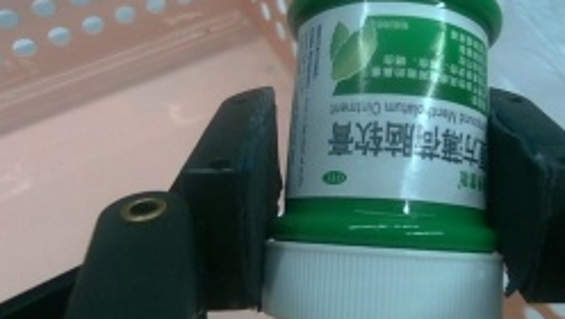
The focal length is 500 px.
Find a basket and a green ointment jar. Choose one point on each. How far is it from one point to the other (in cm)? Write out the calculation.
Basket: at (48, 85), depth ≈ 23.0 cm
Green ointment jar: at (383, 263), depth ≈ 7.9 cm
Difference across the image ≈ 15.4 cm
Depth difference = 23.0 - 7.9 = 15.1 cm
Total distance = sqrt(difference across the image^2 + depth difference^2) = sqrt(15.4^2 + 15.1^2) = 21.6 cm
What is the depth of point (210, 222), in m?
0.080
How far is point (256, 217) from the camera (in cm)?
8.6
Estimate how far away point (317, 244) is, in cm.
8.2
